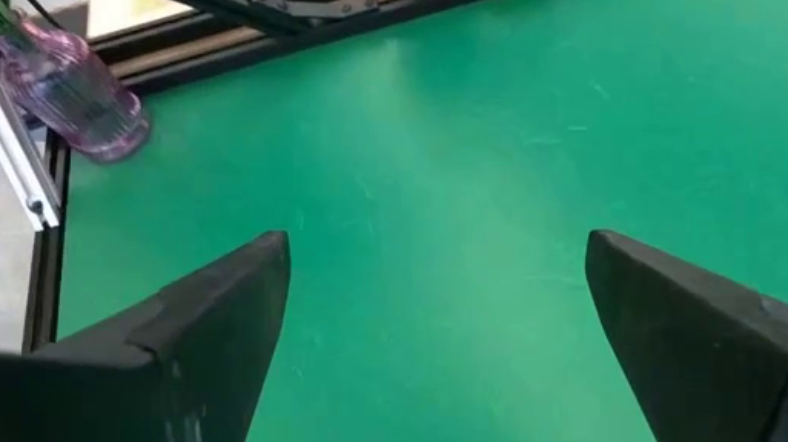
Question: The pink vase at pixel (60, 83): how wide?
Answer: about 6.2 cm

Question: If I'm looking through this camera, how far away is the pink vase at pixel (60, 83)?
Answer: about 35.7 cm

